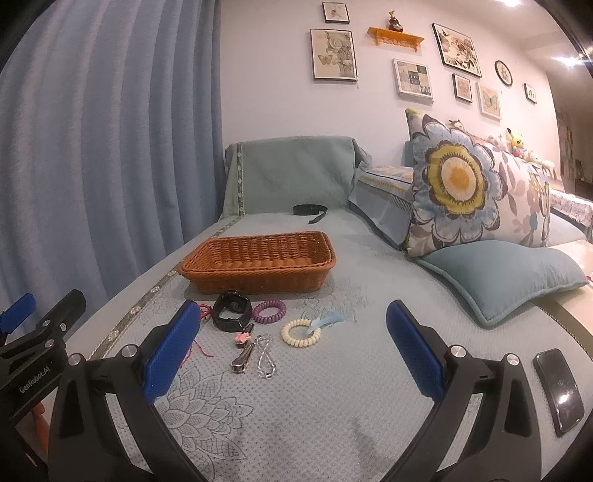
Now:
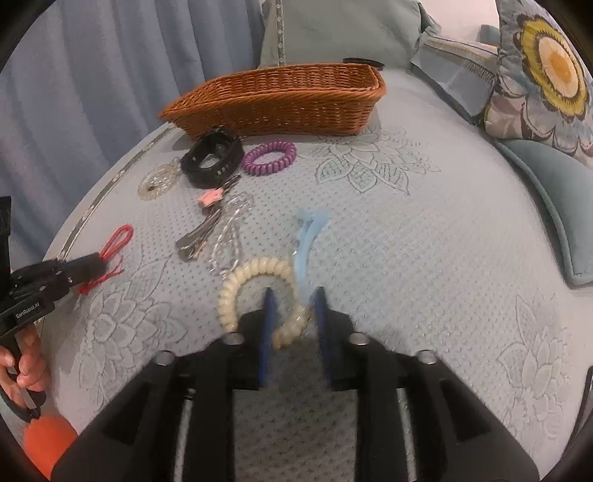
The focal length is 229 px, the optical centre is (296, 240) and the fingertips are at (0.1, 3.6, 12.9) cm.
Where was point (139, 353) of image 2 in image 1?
[216, 428]
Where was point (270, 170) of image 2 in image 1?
[273, 320]
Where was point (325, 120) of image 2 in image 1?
[298, 284]
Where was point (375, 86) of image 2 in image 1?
[329, 257]
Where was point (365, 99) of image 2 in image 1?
[324, 270]
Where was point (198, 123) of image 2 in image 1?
[211, 283]
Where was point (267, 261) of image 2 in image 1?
[291, 367]
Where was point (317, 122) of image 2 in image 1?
[294, 286]
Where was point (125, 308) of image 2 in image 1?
[196, 404]
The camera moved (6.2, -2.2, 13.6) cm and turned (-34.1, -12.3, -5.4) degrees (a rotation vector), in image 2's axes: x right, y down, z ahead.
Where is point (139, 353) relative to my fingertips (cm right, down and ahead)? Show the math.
Same point in image 1: (216, 428)
Lens distortion: too large to triangulate
Estimated depth ≈ 11.5 cm
Right of the camera ≈ -10.7 cm
Down from the camera ≈ 7.7 cm
From the fingertips = (right, down, depth) - fingertips = (-10.7, 7.7, 11.5) - (0.1, 3.6, 12.9) = (-10.8, 4.1, -1.4) cm
Is that point where the fingertips would close? no
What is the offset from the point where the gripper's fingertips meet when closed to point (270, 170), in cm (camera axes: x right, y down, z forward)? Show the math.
Same point in image 1: (273, 320)
Lens distortion: small
Corrected for the turn = (273, 320) rotated by (34.1, 12.3, 5.4) degrees = (323, 179)
Disparity in x = 323 - 270 = 53 px
Pixels from centre = 323 - 296 = 27 px
Depth = (focal length · move right - pixels from centre · move ahead) / disparity = (229 · 6.2 - 27 · 13.6) / 53 = (1419.8 - 367.2) / 53 = 1052.6 / 53 = 19.9 cm
Right of the camera ≈ -2.3 cm
Down from the camera ≈ -6.3 cm
From the fingertips = (right, down, depth) - fingertips = (-2.3, -6.3, 19.9) - (0.1, 3.6, 12.9) = (-2.4, -9.9, 7.0) cm
Is that point where the fingertips would close? no
